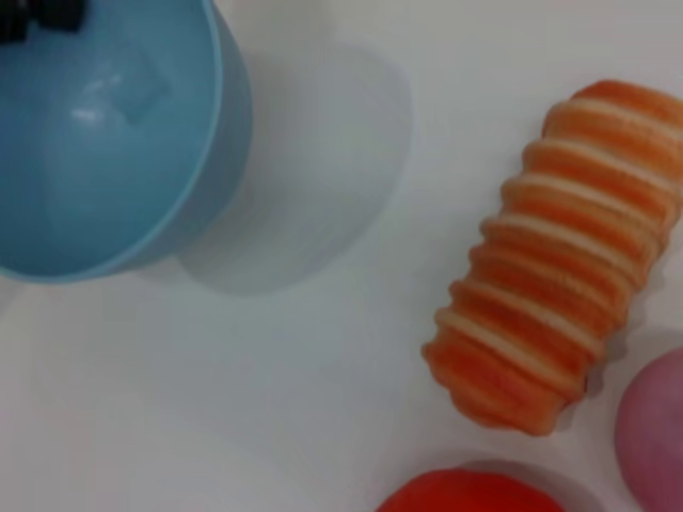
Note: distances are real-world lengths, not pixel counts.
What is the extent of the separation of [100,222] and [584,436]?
0.853ft

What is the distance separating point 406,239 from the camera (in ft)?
1.12

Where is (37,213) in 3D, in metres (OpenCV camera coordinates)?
(-0.161, -0.023, 0.339)

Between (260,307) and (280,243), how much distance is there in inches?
1.52

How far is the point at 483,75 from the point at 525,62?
0.073ft

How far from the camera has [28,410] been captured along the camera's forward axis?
0.41 m

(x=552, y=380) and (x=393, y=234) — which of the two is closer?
(x=552, y=380)

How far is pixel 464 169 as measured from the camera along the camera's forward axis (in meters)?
0.34

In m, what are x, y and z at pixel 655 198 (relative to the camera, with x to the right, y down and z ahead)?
(0.120, -0.023, 0.255)

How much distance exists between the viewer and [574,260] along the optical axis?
0.26 meters

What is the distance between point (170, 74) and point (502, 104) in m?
0.18

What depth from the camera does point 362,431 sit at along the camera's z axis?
1.082 feet

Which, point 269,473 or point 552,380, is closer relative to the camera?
point 552,380

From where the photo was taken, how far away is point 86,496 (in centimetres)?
38.1

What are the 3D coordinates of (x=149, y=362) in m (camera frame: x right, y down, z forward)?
(-0.117, 0.062, 0.383)

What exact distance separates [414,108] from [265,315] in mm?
144

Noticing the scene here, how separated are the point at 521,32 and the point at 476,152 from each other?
7.1cm

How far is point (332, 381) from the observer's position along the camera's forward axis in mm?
341

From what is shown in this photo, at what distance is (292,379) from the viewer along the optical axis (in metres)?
0.35

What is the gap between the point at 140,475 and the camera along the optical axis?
14.60 inches
